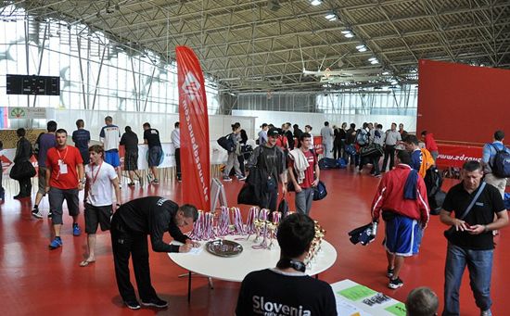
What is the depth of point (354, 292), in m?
2.689
